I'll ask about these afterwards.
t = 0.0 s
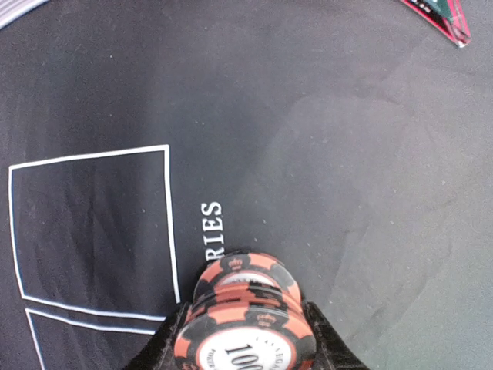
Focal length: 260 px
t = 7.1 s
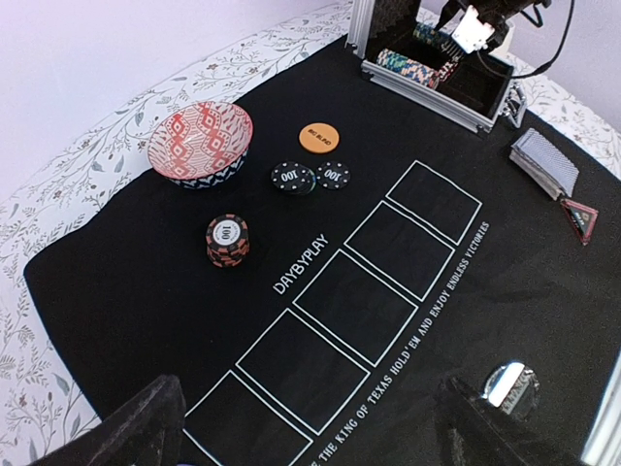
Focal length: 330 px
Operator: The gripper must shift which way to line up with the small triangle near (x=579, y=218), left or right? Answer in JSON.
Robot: {"estimate": "right"}
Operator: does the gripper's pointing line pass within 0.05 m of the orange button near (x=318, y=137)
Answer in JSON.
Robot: {"estimate": true}
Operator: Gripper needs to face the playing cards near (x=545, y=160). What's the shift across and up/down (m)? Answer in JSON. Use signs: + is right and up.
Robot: {"right_m": 0.309, "up_m": 0.017}
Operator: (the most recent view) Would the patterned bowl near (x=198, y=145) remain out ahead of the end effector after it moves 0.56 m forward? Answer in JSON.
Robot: {"estimate": false}
